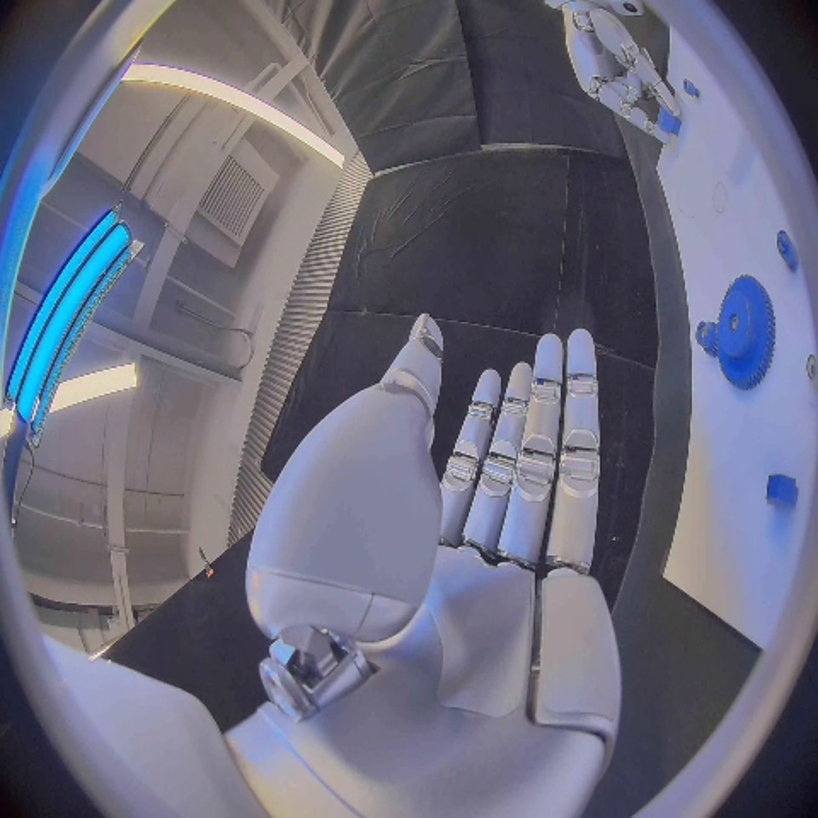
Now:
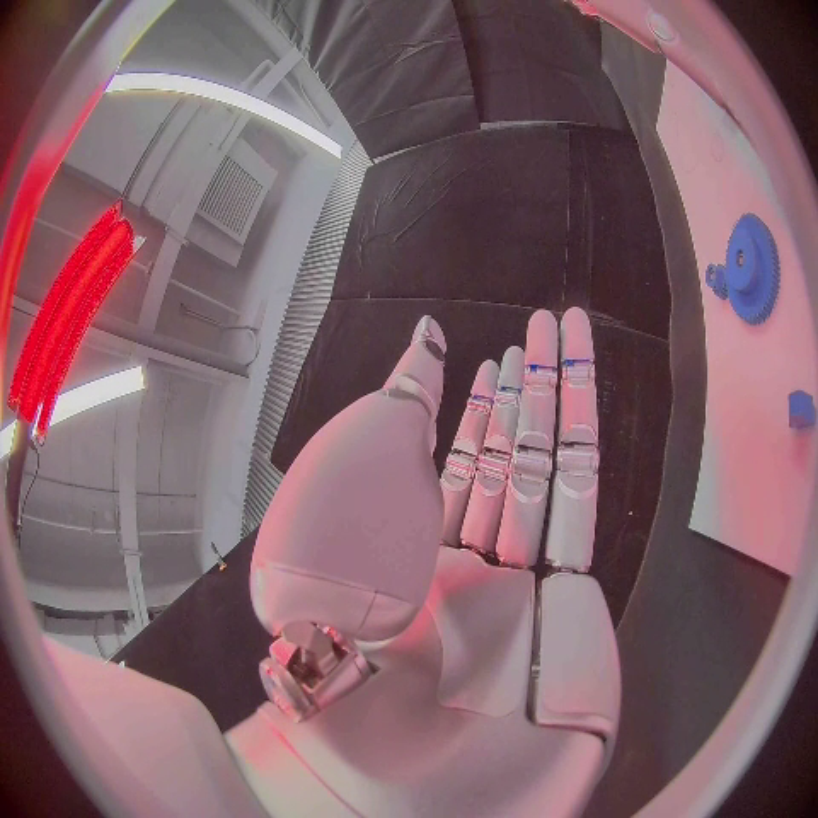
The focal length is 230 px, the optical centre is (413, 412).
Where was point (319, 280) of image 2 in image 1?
[316, 289]
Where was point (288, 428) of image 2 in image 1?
[279, 436]
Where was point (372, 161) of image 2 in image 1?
[373, 173]
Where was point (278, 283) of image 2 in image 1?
[275, 289]
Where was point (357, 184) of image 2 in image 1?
[357, 196]
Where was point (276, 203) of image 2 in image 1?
[277, 208]
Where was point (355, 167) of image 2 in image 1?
[356, 178]
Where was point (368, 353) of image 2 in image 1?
[362, 367]
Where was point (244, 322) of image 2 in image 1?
[239, 325]
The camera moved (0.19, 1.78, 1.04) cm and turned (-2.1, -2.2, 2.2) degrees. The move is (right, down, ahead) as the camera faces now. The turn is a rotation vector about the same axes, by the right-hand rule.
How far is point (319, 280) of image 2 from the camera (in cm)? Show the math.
Match in image 1: (316, 289)
Lens distortion: too large to triangulate
Depth by eye ≈ 114.5 cm
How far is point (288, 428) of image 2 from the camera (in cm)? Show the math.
Match in image 1: (279, 436)
Lens distortion: too large to triangulate
Depth by eye ≈ 100.8 cm
